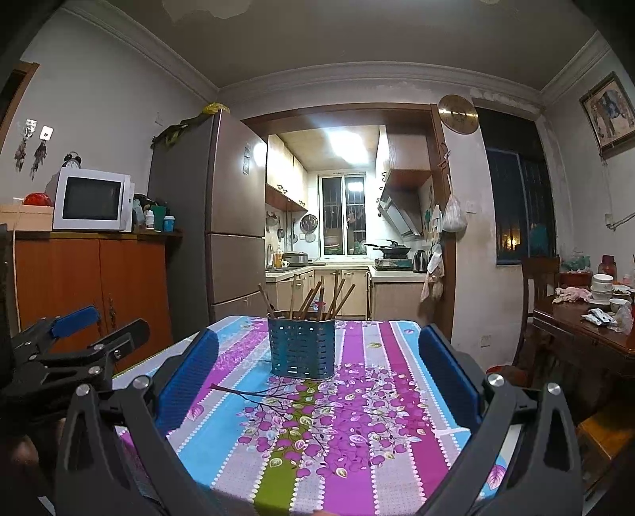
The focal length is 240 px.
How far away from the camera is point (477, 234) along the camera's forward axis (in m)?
1.46

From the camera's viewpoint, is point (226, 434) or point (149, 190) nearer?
point (226, 434)

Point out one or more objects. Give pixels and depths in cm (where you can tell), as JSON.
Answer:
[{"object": "blue perforated utensil holder", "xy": [302, 348], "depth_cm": 49.3}, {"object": "striped floral cloth", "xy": [357, 397], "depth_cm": 41.7}, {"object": "wooden dining table", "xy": [587, 330]}]

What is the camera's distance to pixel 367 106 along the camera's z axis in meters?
1.55

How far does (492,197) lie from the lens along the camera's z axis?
1.42m

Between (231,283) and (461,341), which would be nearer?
(231,283)

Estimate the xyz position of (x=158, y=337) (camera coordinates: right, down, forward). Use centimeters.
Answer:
(-79.9, 37.4, 98.1)

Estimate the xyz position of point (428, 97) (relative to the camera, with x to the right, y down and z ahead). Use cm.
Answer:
(86.7, -130.7, 145.5)

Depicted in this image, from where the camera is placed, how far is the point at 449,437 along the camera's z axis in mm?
263

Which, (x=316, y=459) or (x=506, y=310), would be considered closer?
(x=316, y=459)

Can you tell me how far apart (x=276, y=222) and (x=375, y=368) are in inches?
124.14

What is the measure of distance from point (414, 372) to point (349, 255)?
3488 mm

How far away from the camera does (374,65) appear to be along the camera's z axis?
4.841 feet

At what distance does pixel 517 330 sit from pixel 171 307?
2469 mm

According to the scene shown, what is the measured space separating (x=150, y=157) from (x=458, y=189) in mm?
2139

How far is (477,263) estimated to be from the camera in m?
1.46

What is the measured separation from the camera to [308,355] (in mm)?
492

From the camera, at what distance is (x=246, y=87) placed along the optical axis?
1699 mm
